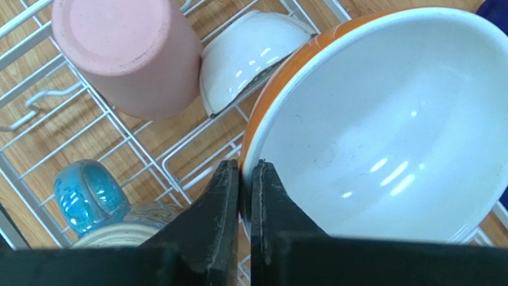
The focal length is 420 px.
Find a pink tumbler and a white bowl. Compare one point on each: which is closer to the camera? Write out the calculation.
Pink tumbler: pixel (126, 38), depth ≈ 20.9 cm
White bowl: pixel (265, 35), depth ≈ 26.5 cm
Depths: 20.9 < 26.5
Closer to the camera: pink tumbler
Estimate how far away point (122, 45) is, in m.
0.209
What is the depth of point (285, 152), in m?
0.170
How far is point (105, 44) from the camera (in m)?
0.208
